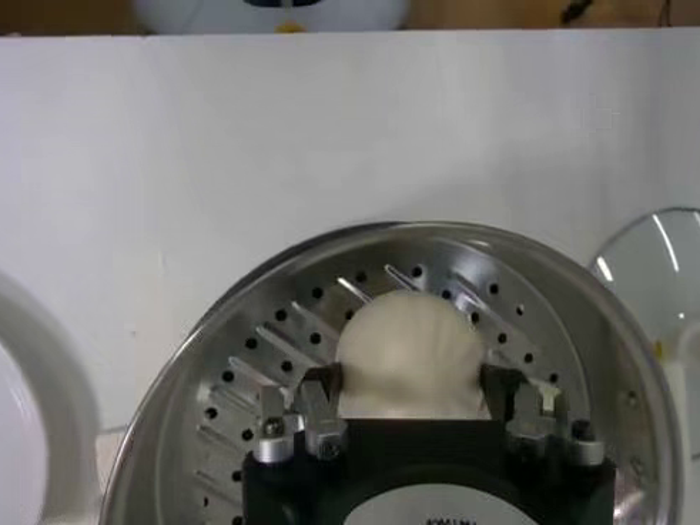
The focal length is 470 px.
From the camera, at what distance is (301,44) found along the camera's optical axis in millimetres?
420

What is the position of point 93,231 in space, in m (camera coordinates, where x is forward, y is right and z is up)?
(0.398, -0.208, 0.025)

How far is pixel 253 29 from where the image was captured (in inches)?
35.37

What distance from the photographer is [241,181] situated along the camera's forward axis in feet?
1.365

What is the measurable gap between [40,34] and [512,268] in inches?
41.02

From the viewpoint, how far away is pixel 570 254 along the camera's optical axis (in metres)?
0.473

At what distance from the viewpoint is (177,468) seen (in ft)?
0.872

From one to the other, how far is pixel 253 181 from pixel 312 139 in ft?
0.215

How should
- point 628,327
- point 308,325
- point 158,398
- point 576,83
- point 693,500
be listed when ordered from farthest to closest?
point 693,500 → point 576,83 → point 308,325 → point 628,327 → point 158,398

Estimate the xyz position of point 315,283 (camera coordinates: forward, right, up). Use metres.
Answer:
(0.277, -0.019, -0.012)

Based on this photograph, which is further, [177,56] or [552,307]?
[177,56]

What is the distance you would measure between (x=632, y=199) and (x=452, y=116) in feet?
0.729

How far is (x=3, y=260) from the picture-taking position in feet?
1.273

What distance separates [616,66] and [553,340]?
339 mm

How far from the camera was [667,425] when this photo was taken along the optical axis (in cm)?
24.8

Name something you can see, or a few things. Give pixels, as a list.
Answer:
- cream-white pleated baozi (405, 357)

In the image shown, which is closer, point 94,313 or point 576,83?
point 94,313

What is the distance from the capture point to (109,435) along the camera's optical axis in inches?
15.90
